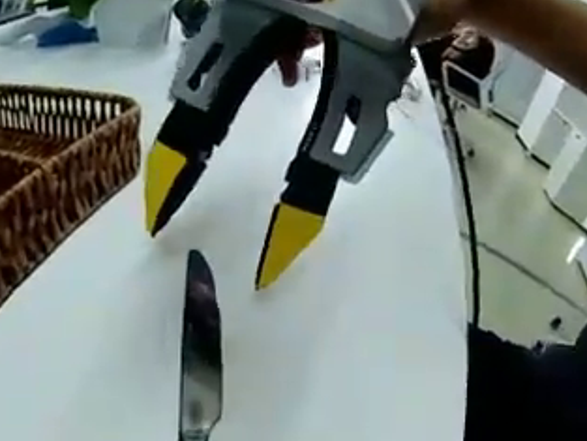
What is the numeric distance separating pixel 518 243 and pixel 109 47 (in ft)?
6.780

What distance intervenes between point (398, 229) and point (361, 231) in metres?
0.038

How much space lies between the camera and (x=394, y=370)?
19.6cm

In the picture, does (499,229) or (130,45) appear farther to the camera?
(499,229)

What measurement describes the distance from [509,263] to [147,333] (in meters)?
1.922

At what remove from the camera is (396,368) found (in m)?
0.197

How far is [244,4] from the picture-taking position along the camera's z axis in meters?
0.148

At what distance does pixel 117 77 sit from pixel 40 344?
0.404 meters

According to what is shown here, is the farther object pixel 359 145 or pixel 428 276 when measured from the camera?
pixel 428 276

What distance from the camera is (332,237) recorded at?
0.271 m

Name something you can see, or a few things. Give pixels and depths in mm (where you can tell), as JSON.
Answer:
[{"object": "white round table", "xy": [36, 421], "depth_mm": 123}, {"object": "cable", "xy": [471, 218]}, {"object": "silver table knife", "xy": [192, 421], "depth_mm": 143}]

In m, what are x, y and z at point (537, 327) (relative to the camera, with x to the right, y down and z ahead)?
(1.064, 0.348, 1.426)

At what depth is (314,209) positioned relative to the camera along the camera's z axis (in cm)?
18.4

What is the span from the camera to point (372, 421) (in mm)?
168

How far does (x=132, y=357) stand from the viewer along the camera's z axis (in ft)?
0.530

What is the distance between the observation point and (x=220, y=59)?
159 millimetres

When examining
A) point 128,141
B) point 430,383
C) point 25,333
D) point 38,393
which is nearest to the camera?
point 38,393

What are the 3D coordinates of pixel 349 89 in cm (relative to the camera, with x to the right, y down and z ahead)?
(2.5, -5.7, 16.1)
